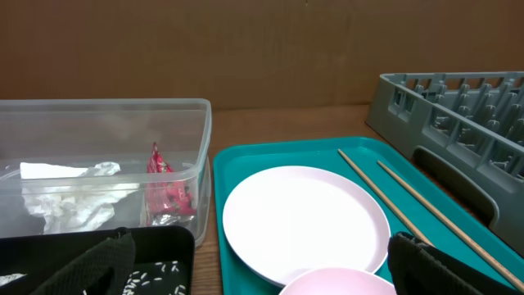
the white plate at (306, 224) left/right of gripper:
Right
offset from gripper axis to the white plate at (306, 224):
Right: 2.0 inches, down: 5.7 inches
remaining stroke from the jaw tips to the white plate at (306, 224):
6.7 inches
